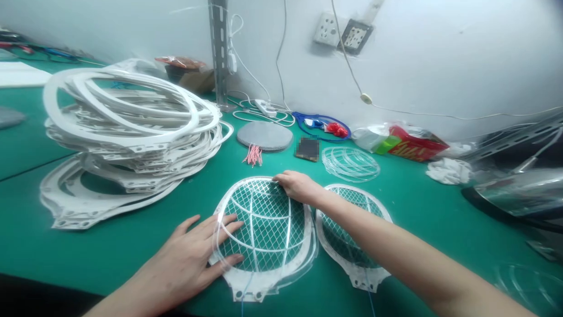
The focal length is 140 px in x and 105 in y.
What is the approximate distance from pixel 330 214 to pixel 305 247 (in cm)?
8.7

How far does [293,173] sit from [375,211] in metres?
0.24

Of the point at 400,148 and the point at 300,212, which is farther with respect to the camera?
the point at 400,148

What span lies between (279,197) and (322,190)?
102 millimetres

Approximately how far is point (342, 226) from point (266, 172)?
22.0 cm

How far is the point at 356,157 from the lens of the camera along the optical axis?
537 millimetres

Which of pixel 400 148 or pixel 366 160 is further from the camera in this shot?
pixel 400 148

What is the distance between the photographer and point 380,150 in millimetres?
587

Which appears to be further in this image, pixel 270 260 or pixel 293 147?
pixel 293 147

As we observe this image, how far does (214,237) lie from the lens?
200 mm

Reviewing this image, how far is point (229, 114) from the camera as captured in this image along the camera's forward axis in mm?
571

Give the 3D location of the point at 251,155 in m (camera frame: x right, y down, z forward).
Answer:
(-0.080, -0.009, 0.391)

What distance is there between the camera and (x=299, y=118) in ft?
2.20

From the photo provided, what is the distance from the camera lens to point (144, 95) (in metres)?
0.35

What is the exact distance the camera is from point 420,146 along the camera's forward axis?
1.904ft

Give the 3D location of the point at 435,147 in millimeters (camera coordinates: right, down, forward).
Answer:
(646, -61, 579)

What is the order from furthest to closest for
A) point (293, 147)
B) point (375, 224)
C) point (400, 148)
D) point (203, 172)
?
point (400, 148)
point (293, 147)
point (203, 172)
point (375, 224)

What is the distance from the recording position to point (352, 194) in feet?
1.22

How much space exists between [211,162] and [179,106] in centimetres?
22.7

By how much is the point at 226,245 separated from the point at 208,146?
0.25 meters

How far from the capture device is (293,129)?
58.6cm

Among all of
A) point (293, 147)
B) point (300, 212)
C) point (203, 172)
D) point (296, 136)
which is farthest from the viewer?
point (296, 136)

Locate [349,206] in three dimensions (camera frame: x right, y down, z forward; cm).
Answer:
(11.3, 10.6, 23.5)
